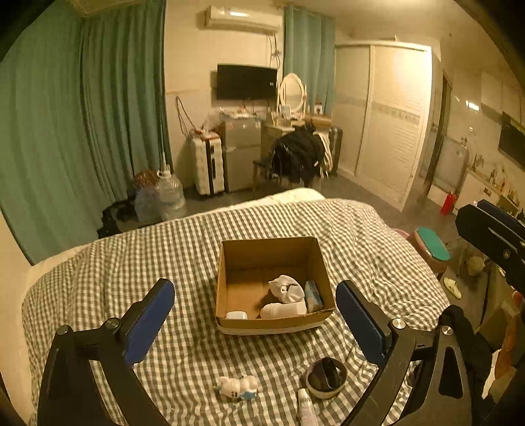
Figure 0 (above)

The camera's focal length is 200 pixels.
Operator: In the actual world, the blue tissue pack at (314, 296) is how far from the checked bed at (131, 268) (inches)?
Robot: Roughly 18.6 inches
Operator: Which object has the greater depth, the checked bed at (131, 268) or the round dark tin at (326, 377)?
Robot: The checked bed
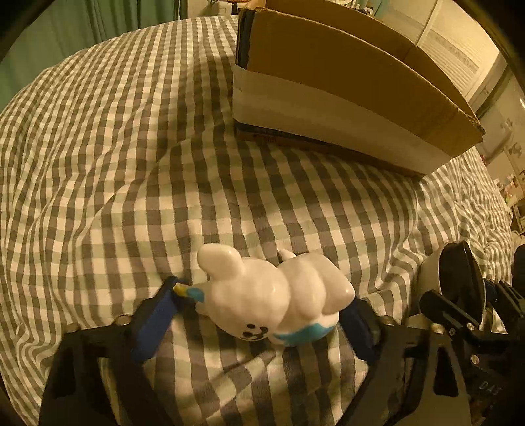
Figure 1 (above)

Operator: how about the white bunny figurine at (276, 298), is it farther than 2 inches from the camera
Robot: Yes
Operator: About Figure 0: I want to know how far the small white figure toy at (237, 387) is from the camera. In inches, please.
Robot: Roughly 10.3 inches
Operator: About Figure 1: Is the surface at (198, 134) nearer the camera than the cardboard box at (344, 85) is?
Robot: No
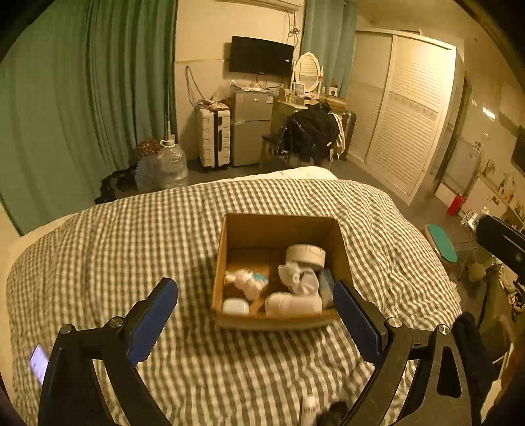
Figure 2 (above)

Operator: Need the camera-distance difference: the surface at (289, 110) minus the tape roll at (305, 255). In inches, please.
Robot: Roughly 59.1 inches
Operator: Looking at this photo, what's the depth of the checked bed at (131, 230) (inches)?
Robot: Roughly 17.2 inches
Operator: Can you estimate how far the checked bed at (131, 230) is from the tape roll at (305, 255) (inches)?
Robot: Roughly 16.1 inches
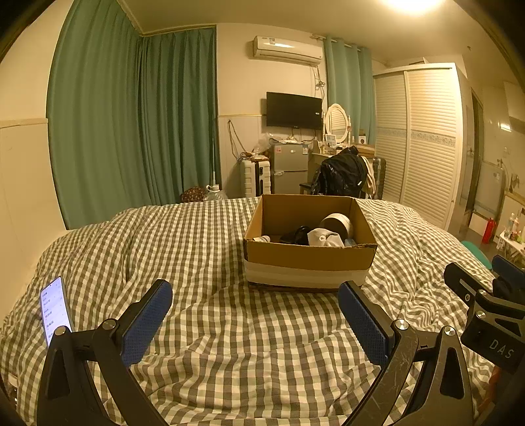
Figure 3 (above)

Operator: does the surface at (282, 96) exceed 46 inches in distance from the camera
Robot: Yes
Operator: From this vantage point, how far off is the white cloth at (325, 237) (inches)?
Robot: Roughly 14.6 inches
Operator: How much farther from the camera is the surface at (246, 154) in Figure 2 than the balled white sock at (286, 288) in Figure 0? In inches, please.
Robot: 64.0 inches
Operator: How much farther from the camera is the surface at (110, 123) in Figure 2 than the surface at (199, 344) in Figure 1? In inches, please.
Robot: 56.9 inches
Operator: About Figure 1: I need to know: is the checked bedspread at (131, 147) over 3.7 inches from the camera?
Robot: Yes
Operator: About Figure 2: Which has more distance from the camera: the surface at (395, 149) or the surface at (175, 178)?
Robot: The surface at (395, 149)
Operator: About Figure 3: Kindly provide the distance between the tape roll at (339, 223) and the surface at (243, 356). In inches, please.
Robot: Roughly 12.2 inches
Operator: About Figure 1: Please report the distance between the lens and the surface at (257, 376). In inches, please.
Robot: Roughly 3.1 inches
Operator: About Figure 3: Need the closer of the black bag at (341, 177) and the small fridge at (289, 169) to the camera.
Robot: The black bag
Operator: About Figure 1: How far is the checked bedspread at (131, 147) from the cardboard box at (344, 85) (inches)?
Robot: Roughly 6.8 inches
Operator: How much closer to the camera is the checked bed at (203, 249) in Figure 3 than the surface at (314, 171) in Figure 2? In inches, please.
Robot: 16.1 inches
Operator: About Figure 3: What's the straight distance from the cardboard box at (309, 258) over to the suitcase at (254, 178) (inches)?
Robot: Roughly 70.4 inches
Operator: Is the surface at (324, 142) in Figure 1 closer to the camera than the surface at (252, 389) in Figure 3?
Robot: Yes
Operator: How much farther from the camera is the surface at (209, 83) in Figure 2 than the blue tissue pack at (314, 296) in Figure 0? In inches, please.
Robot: 51.4 inches
